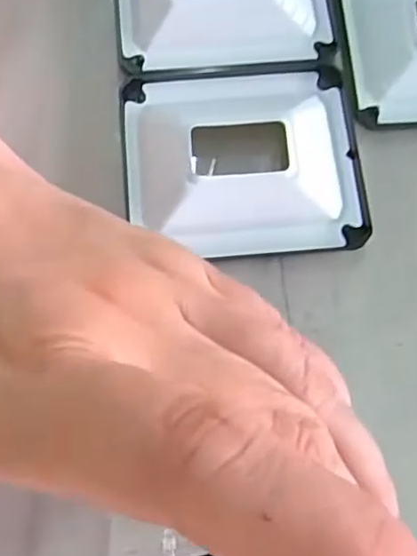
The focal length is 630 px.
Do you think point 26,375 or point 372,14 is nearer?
point 26,375

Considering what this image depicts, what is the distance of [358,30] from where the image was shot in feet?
0.75

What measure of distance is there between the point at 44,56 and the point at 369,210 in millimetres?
140

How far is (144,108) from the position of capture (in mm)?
218

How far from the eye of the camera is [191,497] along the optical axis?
3.55 inches

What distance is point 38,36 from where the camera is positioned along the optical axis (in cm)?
23.8

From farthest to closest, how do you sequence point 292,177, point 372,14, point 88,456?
point 372,14
point 292,177
point 88,456

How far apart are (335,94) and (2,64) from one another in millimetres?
129

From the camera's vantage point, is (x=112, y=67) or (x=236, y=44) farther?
(x=112, y=67)

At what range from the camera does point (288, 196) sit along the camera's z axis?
0.21 meters

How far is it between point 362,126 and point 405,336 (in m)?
0.07

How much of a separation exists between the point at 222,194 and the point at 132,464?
125 mm

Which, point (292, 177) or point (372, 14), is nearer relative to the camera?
point (292, 177)

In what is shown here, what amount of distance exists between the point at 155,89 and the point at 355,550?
0.17 meters

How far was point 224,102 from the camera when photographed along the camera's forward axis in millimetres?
219

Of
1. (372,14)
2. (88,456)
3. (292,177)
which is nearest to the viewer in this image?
(88,456)

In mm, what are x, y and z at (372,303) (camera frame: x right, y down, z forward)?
(53, 7, 211)

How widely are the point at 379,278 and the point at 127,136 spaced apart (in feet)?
0.33

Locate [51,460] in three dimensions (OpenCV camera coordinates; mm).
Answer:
(-24, 27, 100)

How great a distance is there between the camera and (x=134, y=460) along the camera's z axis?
93 mm

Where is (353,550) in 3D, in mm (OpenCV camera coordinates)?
(18, 33, 85)

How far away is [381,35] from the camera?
22.2 centimetres

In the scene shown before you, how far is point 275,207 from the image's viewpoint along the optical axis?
20.9 centimetres
